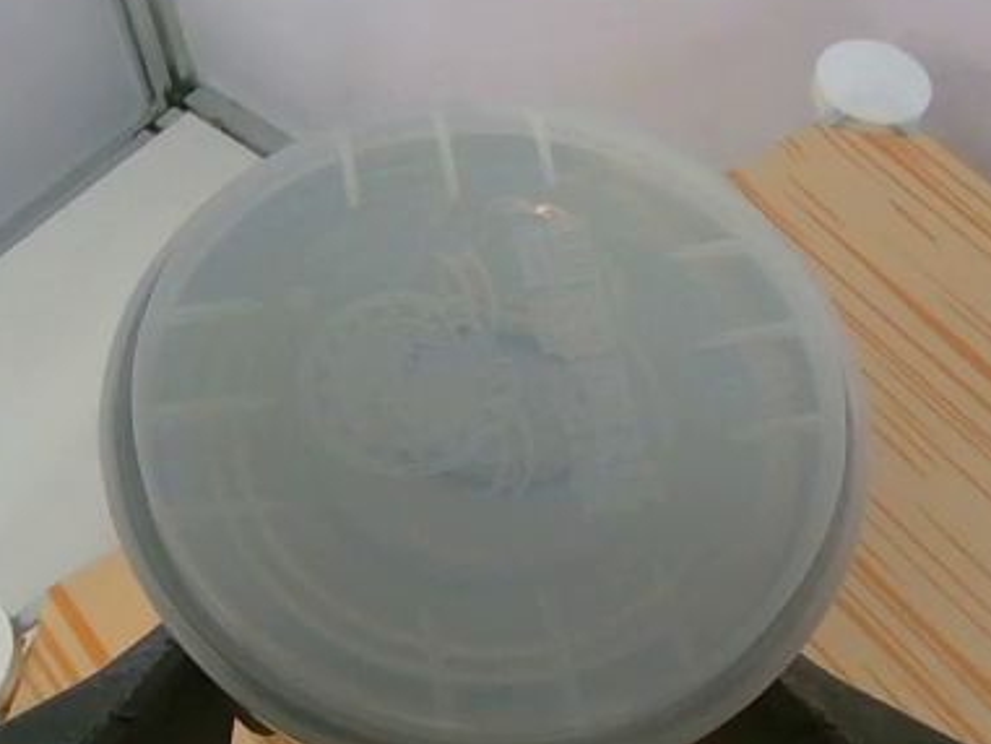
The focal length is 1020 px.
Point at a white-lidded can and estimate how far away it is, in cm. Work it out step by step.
Pixel: (485, 438)
Opposite edges: (223, 191), (728, 719)
Span in the image = sqrt((728 - 223)^2 + (719 - 191)^2) = 731 px
Physical span ≈ 6.5 cm
Depth = focal length * physical span / span in the image = 1020 * 6.5 / 731 = 9.1 cm
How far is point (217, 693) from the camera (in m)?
0.124
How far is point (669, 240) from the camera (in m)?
0.094
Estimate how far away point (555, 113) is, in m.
0.098
